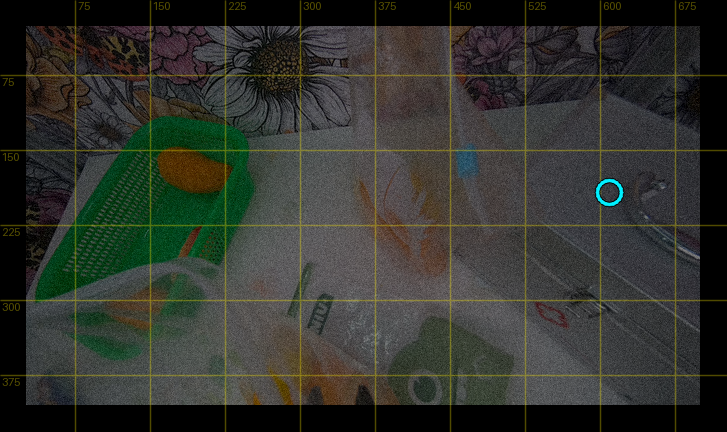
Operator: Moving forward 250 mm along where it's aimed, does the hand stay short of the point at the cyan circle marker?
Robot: No.
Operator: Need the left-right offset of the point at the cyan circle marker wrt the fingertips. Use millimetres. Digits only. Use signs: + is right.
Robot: 233
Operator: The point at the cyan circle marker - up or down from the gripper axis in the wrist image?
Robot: up
